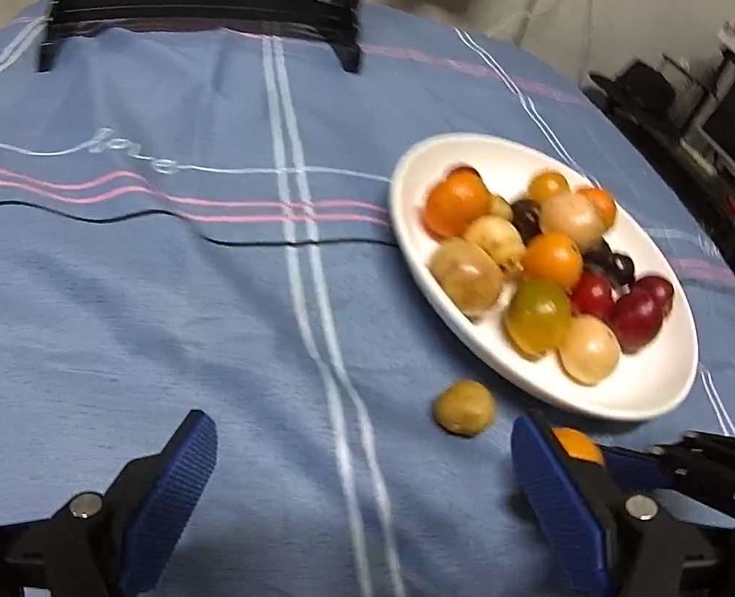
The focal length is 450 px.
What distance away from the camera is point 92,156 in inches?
9.74

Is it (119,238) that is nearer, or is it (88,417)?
(88,417)

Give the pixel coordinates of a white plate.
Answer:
[650, 394]

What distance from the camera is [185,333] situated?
0.195 meters

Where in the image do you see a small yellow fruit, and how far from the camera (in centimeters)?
(464, 408), 20.2 centimeters

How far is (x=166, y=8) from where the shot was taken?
1.262ft

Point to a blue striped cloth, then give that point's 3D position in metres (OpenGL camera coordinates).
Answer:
[68, 305], at (-0.145, -0.004, -0.186)

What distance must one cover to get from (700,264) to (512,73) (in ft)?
1.194

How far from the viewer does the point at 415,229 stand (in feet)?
0.907

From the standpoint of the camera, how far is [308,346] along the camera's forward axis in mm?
220

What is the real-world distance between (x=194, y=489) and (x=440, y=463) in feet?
0.424

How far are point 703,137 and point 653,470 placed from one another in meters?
1.634

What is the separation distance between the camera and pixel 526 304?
236 millimetres

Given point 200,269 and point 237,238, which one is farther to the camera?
point 237,238

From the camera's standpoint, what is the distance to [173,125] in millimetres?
299

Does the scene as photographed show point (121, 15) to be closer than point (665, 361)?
No

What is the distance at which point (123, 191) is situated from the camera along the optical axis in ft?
0.768

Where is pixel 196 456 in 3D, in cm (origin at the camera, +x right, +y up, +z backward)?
(-4.2, -3.9, -10.1)

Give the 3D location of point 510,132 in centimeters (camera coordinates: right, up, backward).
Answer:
(15.3, 17.8, -44.6)

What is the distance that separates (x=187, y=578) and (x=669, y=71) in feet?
5.752
